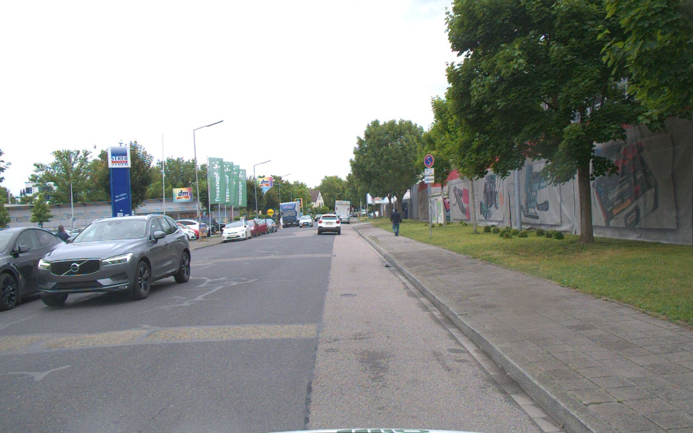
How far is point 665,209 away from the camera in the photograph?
16.3 m

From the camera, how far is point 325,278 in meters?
14.1

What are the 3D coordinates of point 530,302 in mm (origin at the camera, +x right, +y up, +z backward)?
(2626, -1265, -8605)

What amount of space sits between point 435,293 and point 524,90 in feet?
21.1

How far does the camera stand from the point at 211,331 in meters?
7.77

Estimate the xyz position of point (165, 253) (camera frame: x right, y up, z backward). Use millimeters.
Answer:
(-3990, -817, -12449)

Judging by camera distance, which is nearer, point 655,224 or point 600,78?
point 600,78

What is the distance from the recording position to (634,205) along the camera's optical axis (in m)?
17.9

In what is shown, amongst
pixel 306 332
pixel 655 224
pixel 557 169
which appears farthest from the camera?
pixel 655 224

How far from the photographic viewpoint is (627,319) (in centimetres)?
699

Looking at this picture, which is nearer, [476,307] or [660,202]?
[476,307]

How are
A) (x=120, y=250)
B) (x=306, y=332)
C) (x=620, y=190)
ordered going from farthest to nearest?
1. (x=620, y=190)
2. (x=120, y=250)
3. (x=306, y=332)

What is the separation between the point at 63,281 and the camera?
426 inches

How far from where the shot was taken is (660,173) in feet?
53.4

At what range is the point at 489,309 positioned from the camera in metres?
8.43

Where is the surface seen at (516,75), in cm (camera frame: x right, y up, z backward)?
(401, 319, -1422)

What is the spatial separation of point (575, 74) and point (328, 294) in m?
7.83

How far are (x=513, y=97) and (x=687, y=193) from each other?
5.34 m

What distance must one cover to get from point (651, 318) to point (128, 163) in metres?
33.1

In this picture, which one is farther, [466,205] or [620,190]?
[466,205]

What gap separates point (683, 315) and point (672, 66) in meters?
3.13

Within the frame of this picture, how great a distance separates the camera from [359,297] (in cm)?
1082

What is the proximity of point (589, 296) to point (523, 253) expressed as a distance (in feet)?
24.7
